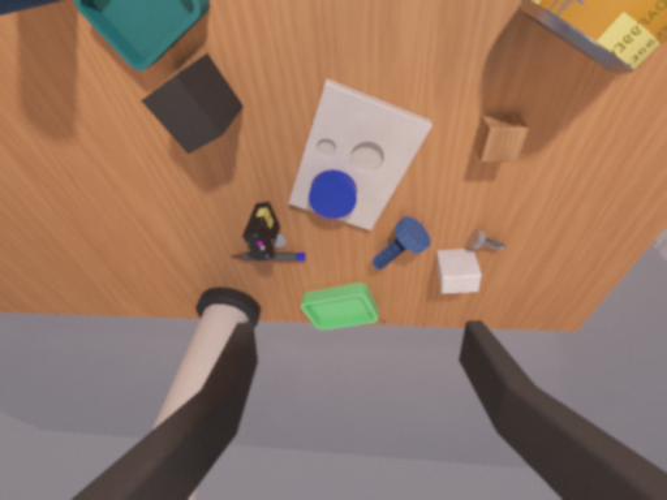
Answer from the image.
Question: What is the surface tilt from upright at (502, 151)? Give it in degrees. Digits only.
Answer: 90

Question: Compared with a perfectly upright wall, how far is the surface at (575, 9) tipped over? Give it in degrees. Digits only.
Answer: 49

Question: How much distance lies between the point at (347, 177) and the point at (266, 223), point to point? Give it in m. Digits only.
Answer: 0.093

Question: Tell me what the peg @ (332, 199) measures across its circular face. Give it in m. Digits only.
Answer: 0.044

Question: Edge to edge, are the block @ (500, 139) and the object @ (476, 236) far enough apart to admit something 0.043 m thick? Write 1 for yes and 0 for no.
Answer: 1

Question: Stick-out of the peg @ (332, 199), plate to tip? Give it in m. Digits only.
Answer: 0.015

